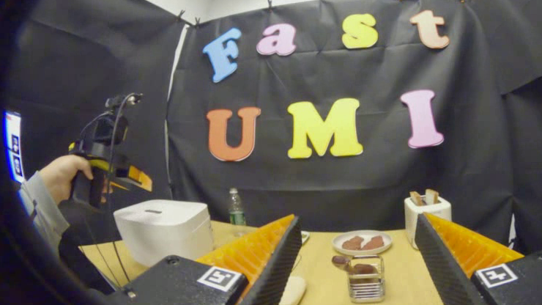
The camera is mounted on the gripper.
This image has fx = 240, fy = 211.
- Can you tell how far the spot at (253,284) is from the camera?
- Its depth is about 0.09m.
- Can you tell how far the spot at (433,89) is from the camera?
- Its depth is about 0.84m.
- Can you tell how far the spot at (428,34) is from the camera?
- Its depth is about 0.86m.
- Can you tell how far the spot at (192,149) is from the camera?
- Its depth is about 1.26m.
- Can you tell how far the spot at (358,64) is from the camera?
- Its depth is about 1.03m.
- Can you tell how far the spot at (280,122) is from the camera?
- Its depth is about 1.15m.
